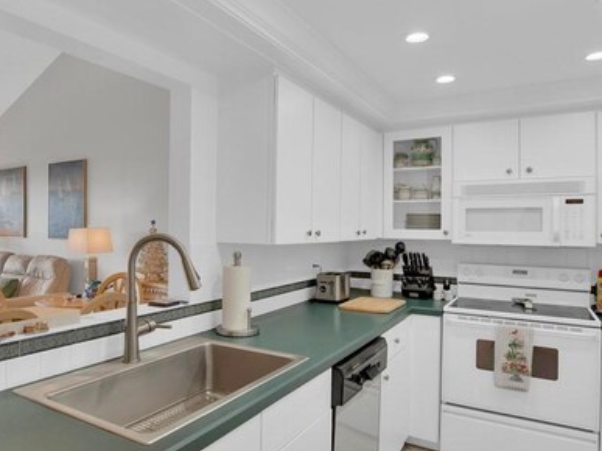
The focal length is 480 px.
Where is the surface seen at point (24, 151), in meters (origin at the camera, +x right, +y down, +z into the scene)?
(-3.47, -0.93, 5.54)

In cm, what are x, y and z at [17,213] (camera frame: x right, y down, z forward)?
(-356, -15, 554)

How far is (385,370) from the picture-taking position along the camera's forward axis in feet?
8.39

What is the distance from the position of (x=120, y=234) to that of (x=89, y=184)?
759 millimetres

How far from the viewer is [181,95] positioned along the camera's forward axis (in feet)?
7.22

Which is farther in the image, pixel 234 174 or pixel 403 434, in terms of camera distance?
pixel 403 434

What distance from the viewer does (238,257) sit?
2.19 m

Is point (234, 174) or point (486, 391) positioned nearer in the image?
point (234, 174)

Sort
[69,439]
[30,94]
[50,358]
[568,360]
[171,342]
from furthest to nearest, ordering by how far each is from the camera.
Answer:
[30,94]
[568,360]
[171,342]
[50,358]
[69,439]

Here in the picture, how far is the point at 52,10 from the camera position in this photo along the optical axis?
1.51 m

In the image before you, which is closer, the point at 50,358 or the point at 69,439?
the point at 69,439

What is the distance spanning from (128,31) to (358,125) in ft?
5.83

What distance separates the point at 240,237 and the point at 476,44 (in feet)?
4.77

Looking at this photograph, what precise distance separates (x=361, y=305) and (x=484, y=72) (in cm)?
150

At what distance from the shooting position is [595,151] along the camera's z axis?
10.3 feet

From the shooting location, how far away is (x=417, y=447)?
124 inches

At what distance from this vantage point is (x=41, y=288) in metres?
4.77

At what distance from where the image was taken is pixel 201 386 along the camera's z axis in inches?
77.7

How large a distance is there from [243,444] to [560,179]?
105 inches

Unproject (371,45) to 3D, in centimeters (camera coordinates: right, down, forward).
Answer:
(32, -87, 239)

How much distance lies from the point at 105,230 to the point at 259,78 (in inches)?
107

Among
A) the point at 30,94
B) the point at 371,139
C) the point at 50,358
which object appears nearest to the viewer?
the point at 50,358

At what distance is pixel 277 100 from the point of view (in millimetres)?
2201
